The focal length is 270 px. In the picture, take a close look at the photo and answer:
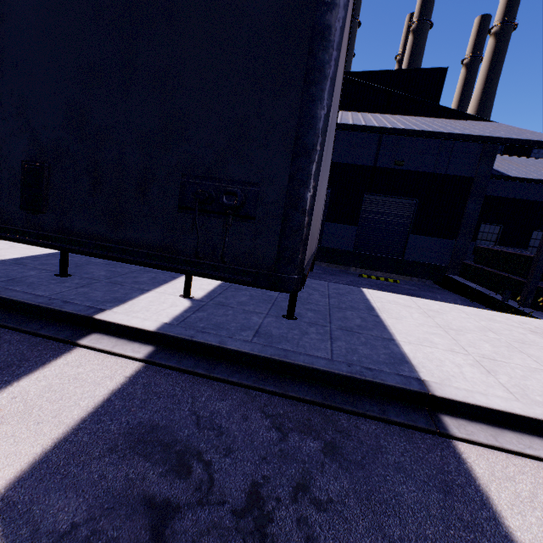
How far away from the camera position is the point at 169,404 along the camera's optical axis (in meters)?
3.08

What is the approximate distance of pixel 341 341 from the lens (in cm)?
466

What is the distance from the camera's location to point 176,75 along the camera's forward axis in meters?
1.74

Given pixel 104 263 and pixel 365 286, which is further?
pixel 365 286

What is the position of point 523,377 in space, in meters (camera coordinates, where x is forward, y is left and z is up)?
(4.30, -3.99, -1.67)

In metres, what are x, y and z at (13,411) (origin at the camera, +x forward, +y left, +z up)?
(2.71, 2.57, -1.39)

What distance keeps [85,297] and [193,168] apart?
14.7 feet

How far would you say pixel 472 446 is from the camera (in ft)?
10.1

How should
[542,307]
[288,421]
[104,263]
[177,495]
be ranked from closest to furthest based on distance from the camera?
[177,495]
[288,421]
[104,263]
[542,307]

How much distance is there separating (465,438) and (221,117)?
4.10m

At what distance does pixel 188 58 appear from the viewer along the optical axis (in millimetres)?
1711

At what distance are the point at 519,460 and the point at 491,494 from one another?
2.64 feet

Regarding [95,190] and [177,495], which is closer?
[95,190]

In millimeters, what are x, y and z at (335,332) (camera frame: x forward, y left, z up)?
(5008, -1182, -1119)

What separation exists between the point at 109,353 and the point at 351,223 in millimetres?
15051

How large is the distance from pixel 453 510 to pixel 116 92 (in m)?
4.20

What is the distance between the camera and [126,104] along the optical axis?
1812mm

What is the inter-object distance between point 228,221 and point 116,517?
2.26 meters

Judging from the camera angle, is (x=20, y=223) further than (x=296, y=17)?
Yes

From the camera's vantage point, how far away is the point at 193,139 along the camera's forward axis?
176cm

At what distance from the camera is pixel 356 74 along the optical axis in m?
15.3

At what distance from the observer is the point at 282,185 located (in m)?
1.69

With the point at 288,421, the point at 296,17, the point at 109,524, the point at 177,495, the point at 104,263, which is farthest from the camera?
the point at 104,263
